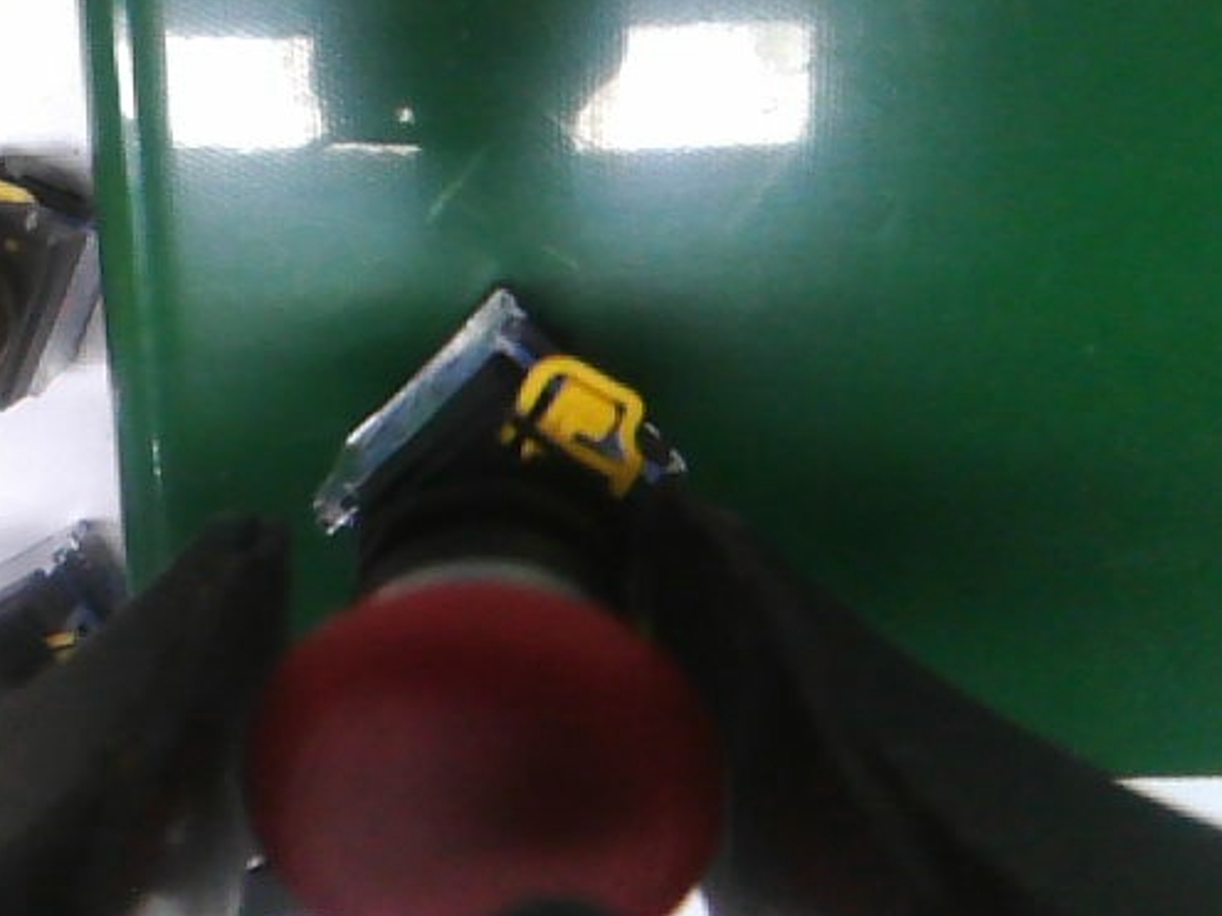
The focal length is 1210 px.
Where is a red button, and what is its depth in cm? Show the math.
Location: (475, 749)
Opposite edges: (253, 804), (715, 733)
Apparent size = √((715 - 253)² + (804 - 733)²) = 467 px
Real size ≈ 3.9 cm
Distance from the camera = focal length × real size / apparent size = 1210 × 3.9 / 467 = 10.1 cm
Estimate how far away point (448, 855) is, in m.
0.094
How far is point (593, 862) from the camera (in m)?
0.095
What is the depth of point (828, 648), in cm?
9.2
